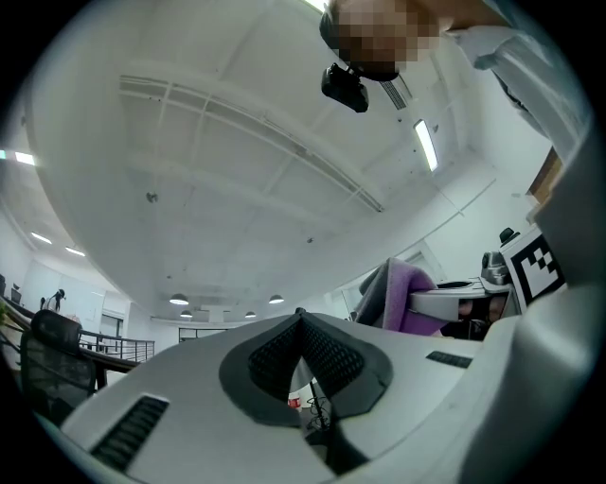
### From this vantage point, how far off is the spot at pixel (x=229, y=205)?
2.69m

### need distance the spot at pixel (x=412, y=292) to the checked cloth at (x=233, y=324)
I'd need a view that shows the checked cloth, and this one doesn't.

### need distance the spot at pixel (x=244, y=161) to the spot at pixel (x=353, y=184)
2.04m

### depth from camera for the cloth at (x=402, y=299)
0.15m

